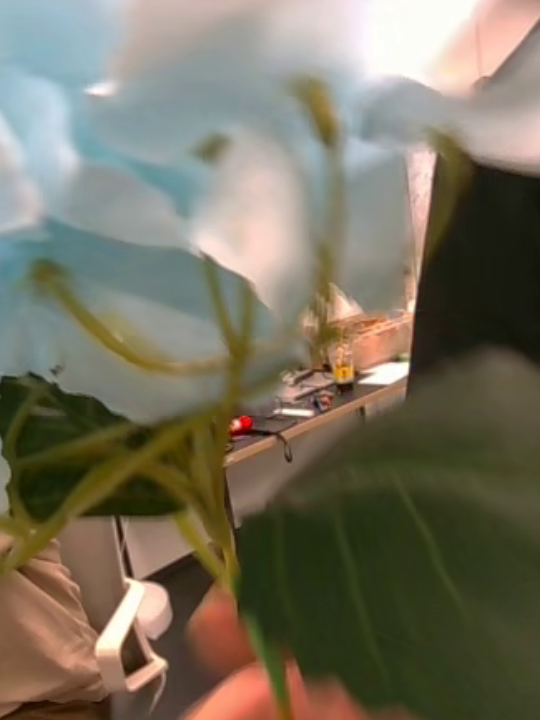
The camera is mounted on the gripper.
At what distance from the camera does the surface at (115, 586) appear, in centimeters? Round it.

About 127 cm from the camera.

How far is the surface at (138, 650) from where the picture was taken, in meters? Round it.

Looks like 1.29 m.

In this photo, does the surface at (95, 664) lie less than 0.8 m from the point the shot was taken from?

no

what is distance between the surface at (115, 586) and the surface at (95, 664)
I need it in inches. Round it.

Approximately 7 in.

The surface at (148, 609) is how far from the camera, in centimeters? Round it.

The camera is 228 cm from the surface at (148, 609).

